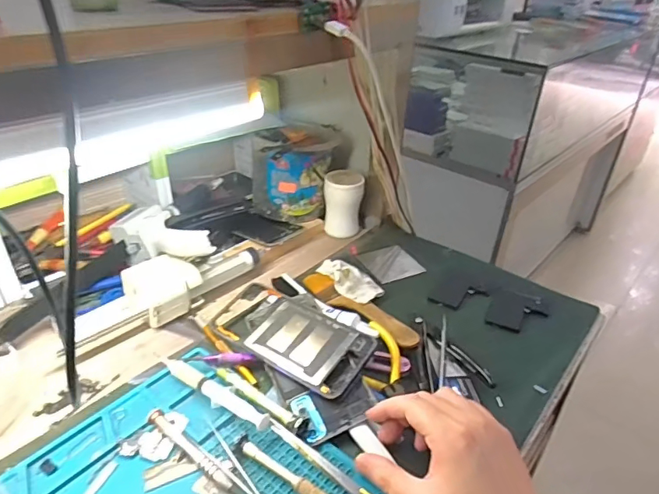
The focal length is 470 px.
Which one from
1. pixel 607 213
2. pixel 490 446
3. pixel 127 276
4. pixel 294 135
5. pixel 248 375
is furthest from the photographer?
pixel 607 213

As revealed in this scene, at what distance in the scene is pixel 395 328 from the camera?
0.49 m

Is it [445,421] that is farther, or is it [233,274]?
[233,274]

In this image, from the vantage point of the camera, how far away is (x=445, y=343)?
47.7 cm

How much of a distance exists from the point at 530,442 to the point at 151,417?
32.2 centimetres

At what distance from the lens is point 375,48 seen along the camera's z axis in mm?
494

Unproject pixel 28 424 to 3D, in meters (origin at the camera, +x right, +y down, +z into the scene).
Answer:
(-0.255, 0.150, 0.401)

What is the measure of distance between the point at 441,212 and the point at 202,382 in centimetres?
104.2

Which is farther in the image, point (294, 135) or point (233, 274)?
point (294, 135)

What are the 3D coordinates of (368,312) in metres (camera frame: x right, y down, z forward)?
(0.043, 0.072, 0.515)

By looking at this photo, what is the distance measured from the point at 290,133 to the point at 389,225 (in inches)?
7.61

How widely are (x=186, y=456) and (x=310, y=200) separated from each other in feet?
1.23

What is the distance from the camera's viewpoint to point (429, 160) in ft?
4.27

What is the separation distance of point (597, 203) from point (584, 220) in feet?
0.30

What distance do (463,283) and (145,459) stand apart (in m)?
0.39

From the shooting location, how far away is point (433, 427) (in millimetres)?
336

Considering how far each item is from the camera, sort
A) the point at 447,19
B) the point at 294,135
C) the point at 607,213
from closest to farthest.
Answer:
the point at 294,135
the point at 447,19
the point at 607,213

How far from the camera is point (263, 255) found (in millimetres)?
585

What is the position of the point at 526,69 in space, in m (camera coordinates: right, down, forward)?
(0.438, -0.394, 1.053)

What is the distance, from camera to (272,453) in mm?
380

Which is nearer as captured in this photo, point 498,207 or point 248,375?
point 248,375

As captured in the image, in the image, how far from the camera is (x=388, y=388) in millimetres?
432

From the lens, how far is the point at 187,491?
350 millimetres
